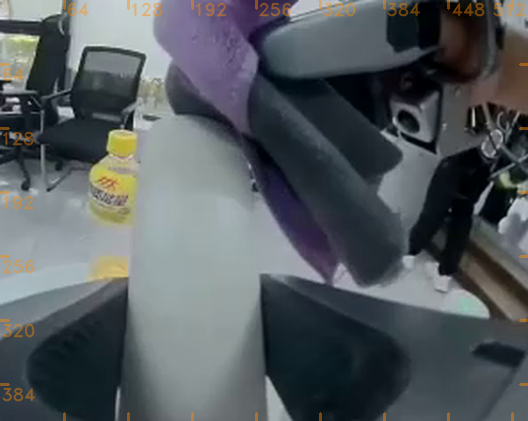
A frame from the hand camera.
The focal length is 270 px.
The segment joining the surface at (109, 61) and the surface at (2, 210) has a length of 1.2m.
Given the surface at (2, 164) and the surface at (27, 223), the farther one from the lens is the surface at (2, 164).
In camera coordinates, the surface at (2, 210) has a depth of 1.1m.
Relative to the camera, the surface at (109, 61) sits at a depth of 1.4m.
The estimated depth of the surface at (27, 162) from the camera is 1.5m.
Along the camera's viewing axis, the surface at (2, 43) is 1.4m out.
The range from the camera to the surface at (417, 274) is 1.9m.
